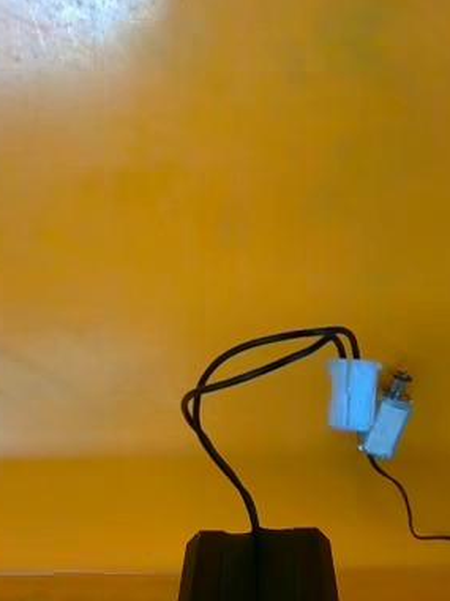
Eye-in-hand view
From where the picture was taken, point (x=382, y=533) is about 22.5 centimetres away.
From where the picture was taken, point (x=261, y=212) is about 18.0 centimetres away.
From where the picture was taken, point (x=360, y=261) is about 18.5 centimetres away.
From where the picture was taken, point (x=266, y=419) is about 20.8 centimetres away.
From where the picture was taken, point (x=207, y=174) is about 17.7 centimetres away.
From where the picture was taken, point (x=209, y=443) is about 21.2 centimetres away.
